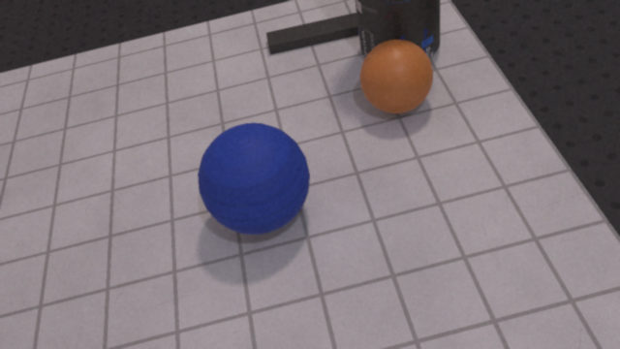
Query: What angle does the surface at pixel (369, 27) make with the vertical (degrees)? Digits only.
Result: 0
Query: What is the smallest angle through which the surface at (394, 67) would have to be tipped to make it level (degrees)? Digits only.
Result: 37
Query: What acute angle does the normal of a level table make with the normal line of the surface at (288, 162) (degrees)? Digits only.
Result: 52
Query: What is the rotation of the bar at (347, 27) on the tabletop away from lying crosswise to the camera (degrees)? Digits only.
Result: 9
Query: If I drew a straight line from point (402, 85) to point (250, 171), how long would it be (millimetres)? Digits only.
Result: 108
